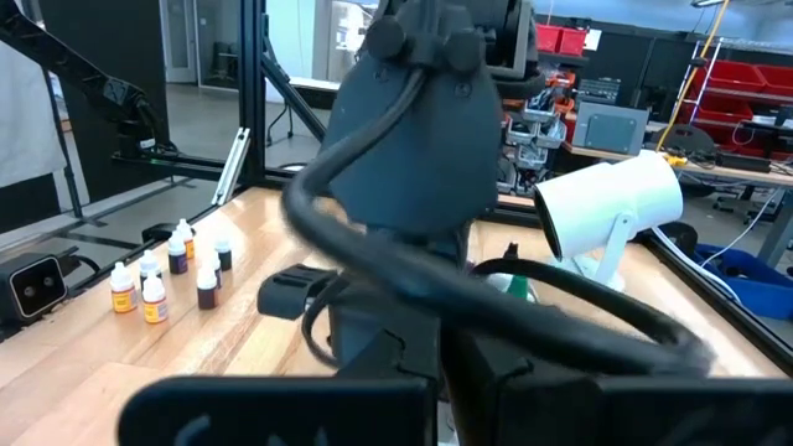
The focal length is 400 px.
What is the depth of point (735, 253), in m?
2.359
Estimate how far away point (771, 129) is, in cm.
326.1
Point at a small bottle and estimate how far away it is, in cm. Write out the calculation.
Position in the image: (155, 307)
Edge pixels: (152, 276), (156, 322)
Size in the image = sqrt((156 - 152)^2 + (322 - 276)^2) = 46 px
Physical size ≈ 4.4 cm
Depth = focal length * physical size / size in the image = 400 * 4.4 / 46 = 38.3 cm
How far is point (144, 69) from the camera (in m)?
2.523
